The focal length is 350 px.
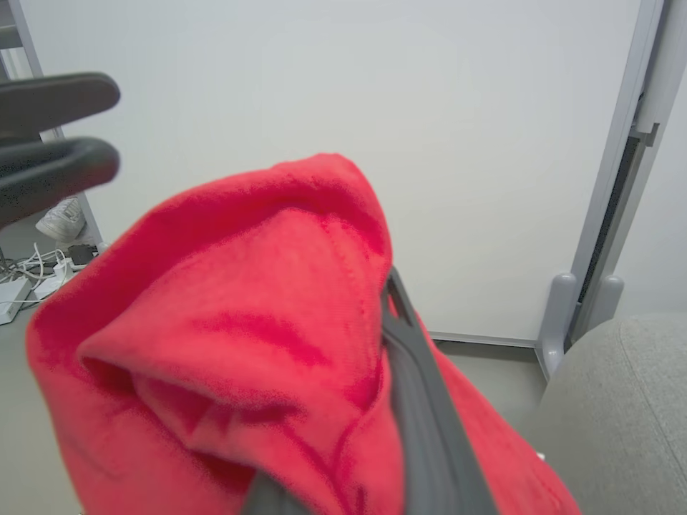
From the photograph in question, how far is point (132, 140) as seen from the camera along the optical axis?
0.673 meters

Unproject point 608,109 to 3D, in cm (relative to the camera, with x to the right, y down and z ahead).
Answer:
(38.2, -21.4, 46.4)

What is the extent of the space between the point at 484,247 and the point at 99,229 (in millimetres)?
814

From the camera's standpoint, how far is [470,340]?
71.8 centimetres

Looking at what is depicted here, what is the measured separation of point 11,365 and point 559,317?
47.65 inches

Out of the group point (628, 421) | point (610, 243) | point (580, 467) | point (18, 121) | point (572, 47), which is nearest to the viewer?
point (18, 121)

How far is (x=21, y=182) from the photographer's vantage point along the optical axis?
106 millimetres

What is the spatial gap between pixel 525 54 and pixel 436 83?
12.7cm

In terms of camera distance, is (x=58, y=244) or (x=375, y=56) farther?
(x=58, y=244)

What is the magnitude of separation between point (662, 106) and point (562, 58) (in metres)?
0.162

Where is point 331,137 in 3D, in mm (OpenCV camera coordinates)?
(-20, -199, 582)

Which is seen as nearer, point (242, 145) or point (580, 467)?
point (580, 467)

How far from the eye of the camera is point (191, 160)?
2.179ft

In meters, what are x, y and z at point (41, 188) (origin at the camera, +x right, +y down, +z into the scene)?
(-0.092, -0.021, 0.110)

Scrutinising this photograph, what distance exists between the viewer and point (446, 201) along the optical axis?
1.926ft

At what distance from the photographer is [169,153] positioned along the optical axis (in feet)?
2.192

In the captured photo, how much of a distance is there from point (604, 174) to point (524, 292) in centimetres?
24.6

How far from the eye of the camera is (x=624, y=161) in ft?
1.622

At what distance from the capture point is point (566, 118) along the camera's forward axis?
1.588 feet

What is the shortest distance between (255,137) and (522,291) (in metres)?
0.558

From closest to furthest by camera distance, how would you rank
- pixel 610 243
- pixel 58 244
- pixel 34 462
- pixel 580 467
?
pixel 580 467
pixel 610 243
pixel 34 462
pixel 58 244

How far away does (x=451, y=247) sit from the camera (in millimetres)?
626

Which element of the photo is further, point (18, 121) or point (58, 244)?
point (58, 244)
